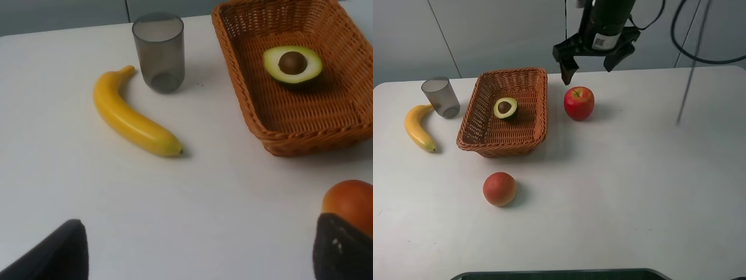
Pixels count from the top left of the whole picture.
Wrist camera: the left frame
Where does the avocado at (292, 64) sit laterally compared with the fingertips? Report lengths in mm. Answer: Estimate: 165 millimetres to the right.
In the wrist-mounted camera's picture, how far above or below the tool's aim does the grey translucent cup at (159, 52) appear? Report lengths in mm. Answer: 29 millimetres up.
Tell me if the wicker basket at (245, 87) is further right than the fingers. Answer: Yes
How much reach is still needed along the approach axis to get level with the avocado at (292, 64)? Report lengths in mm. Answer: 357 millimetres from the fingertips.
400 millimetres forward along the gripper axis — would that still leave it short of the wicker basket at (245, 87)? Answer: No
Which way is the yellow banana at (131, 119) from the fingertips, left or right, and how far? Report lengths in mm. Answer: Approximately 80 millimetres to the left.
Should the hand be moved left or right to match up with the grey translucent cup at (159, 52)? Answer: Left!
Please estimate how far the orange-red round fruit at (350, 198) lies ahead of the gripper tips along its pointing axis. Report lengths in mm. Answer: 163 millimetres.
